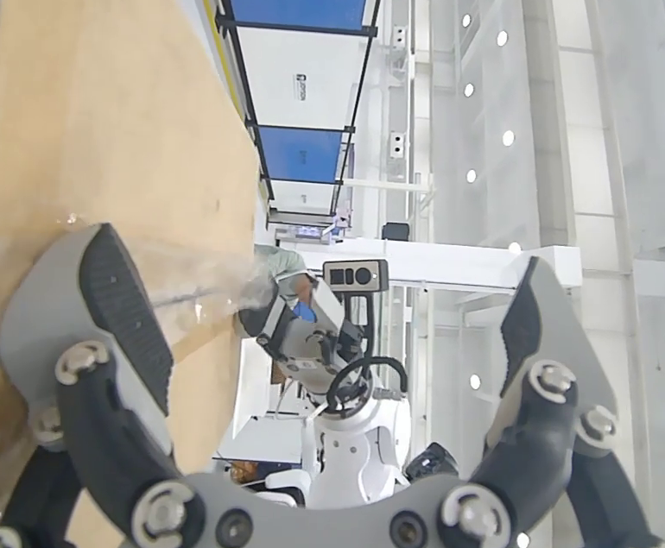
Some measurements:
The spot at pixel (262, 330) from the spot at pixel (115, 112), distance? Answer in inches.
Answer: 11.0 in
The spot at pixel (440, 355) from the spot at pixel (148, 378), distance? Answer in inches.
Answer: 263.9 in
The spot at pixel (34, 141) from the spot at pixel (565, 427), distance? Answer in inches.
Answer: 4.7 in
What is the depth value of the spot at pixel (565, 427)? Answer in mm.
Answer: 76 mm
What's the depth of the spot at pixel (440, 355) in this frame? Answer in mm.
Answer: 6463 mm
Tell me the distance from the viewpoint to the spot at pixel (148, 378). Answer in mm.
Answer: 92 mm
